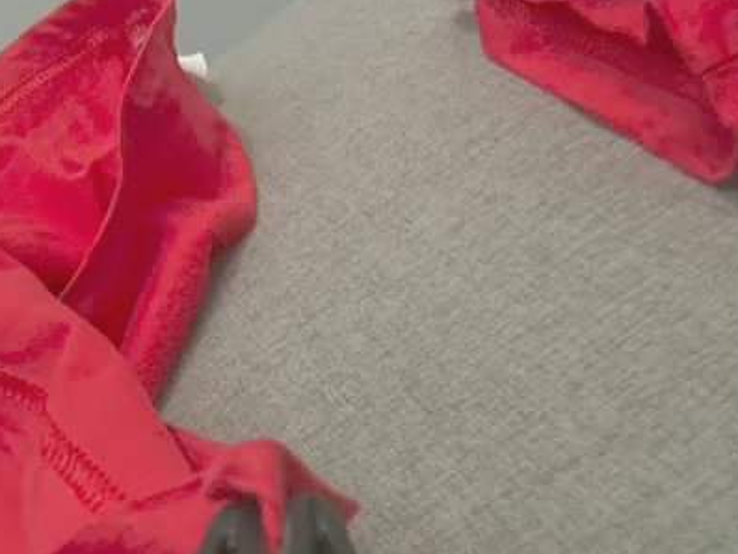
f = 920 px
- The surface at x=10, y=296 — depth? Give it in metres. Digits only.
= 0.177
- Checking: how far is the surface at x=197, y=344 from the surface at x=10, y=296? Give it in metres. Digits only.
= 0.050
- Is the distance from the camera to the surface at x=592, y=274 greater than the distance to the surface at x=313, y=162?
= No
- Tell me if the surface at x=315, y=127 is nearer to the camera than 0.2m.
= No
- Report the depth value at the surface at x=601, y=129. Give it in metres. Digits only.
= 0.215
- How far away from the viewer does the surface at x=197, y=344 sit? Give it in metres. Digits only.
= 0.214
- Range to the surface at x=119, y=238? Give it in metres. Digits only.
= 0.223
